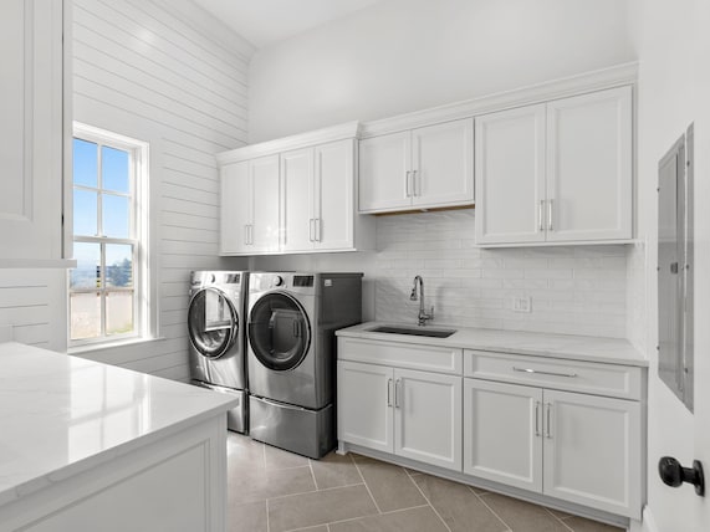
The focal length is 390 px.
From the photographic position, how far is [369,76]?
11.0 ft

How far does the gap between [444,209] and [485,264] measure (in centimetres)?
50

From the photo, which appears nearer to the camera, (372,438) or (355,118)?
(372,438)

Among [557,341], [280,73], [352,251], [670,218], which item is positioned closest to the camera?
[670,218]

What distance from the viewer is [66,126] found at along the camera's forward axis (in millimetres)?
932

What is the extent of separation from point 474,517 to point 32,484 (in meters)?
2.06

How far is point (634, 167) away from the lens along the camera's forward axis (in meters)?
2.08

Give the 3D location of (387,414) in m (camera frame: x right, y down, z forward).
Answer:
(0.21, 0.99, 2.57)

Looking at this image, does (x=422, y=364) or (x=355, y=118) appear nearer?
(x=422, y=364)

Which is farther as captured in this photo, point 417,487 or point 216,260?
point 216,260

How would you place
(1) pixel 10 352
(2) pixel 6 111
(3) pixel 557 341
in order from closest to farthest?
(2) pixel 6 111
(1) pixel 10 352
(3) pixel 557 341

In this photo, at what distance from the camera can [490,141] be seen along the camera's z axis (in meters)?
2.45

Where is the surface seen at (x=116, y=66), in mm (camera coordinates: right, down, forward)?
(-1797, -1502, 2923)

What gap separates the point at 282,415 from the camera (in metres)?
2.85

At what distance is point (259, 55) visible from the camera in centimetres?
402

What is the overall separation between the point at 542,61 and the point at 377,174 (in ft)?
4.56

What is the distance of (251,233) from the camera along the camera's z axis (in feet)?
11.4

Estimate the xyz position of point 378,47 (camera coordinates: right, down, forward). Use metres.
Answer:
(0.20, -1.86, 3.31)

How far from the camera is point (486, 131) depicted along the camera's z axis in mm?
2462

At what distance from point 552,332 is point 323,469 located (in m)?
1.78

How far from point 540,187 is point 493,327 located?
1.04 meters

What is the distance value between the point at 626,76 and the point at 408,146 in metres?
1.27

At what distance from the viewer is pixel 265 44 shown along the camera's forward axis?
154 inches
